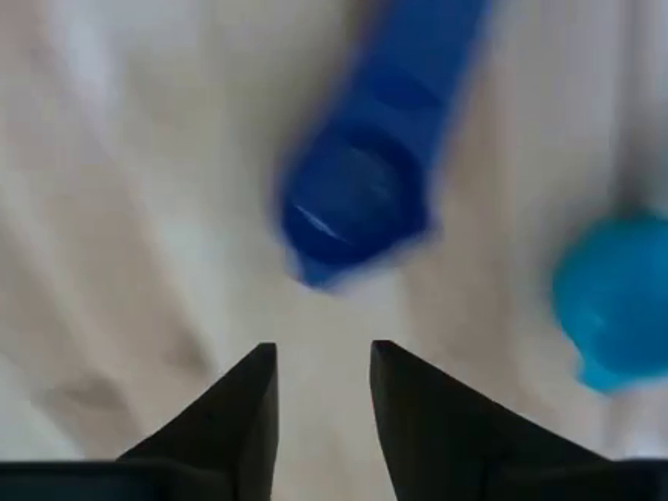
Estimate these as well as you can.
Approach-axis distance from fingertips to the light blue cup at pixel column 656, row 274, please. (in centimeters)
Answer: 7.6 centimeters from the fingertips.
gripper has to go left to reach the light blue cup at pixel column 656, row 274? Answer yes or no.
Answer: No
